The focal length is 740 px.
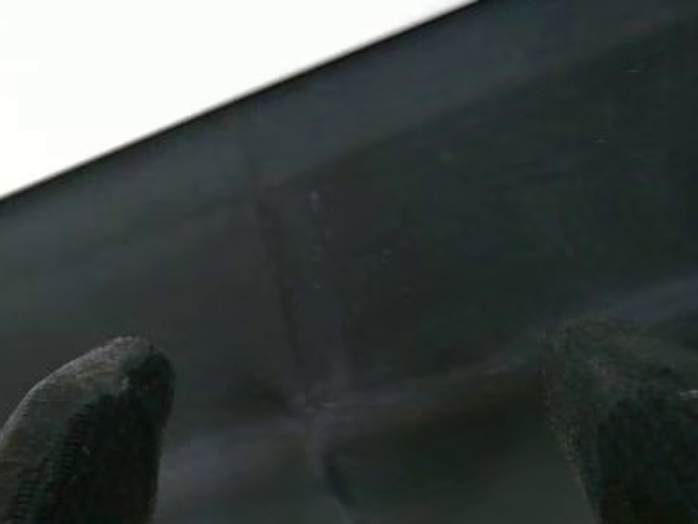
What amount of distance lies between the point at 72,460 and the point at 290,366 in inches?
4.20

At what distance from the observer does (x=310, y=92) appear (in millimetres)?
201

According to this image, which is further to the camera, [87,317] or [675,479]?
[87,317]

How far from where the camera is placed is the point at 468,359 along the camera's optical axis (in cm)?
16.5

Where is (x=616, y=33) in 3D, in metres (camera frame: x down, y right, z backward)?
(-0.058, 0.067, -0.186)

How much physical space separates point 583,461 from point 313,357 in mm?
90

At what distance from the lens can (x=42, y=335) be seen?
0.639 ft

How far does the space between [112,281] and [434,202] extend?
89 mm

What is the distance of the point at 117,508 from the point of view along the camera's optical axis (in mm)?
77

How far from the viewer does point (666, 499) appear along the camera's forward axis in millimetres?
72

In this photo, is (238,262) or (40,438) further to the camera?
(238,262)

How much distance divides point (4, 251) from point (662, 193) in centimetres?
17.6

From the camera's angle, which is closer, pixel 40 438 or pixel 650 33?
pixel 40 438

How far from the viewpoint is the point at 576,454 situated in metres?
0.093

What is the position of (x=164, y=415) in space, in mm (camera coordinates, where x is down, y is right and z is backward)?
(20, -25, -95)

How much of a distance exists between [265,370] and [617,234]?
0.087 metres

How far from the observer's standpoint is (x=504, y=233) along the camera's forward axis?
17.3 cm

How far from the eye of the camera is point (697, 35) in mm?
180

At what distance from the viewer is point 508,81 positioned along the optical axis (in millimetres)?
188

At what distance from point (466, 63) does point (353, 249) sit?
0.059 m

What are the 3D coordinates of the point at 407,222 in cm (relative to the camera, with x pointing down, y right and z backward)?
(-1.0, 1.4, -17.9)
